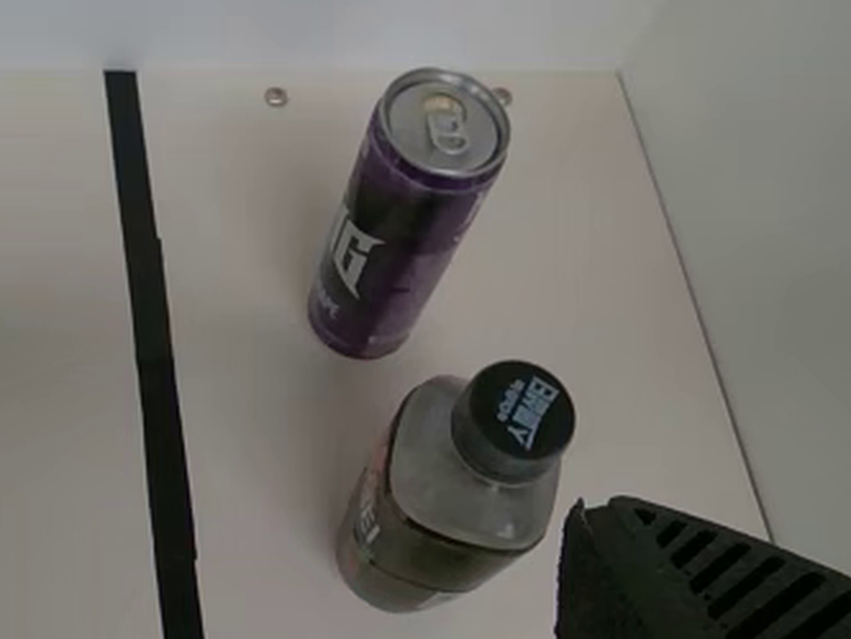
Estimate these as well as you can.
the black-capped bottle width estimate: 7 cm.
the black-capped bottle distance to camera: 37 cm.
